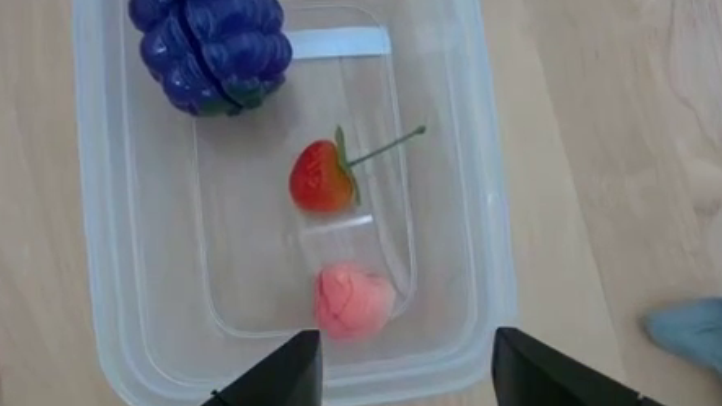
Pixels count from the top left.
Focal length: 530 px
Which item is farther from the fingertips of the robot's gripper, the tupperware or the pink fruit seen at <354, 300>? tupperware
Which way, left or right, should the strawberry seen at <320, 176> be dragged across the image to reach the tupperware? left
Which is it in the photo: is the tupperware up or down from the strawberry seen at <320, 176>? down
